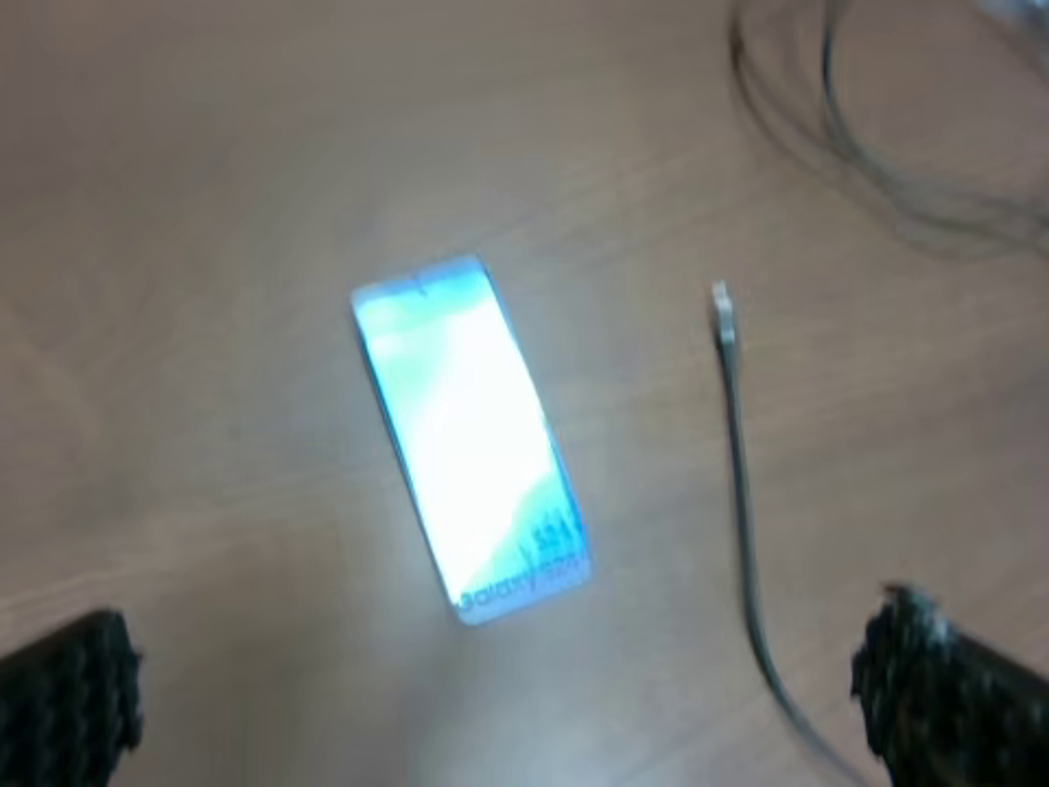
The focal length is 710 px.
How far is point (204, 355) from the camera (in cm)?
36.3
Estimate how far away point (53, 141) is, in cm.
37.9
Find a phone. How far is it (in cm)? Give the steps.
Position in the image: (468, 427)
Edge pixels: (416, 276), (530, 605)
Size in pixels = √((530 − 416)² + (605 − 276)²) = 348 px
Actual size ≈ 18.1 cm
Depth = focal length × actual size ÷ size in pixels = 710 × 18.1 ÷ 348 = 36.9 cm
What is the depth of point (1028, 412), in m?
0.414
